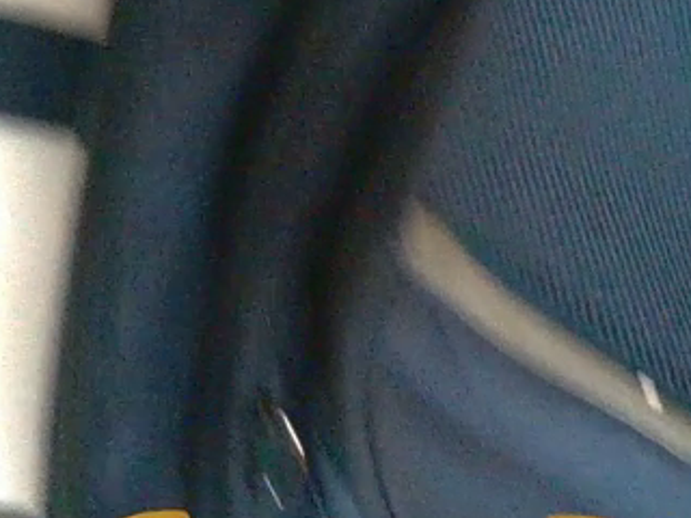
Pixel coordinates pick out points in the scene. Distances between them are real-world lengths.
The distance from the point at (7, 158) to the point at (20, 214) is 1.3cm.
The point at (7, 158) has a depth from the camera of 18.6cm.
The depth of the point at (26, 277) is 18.9cm.
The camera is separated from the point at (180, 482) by 18.0cm.
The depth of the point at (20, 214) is 18.8cm.
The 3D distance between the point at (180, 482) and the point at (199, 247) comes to 5.0cm.
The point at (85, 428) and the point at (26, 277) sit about 3.7cm from each other.
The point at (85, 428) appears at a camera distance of 17.9cm.
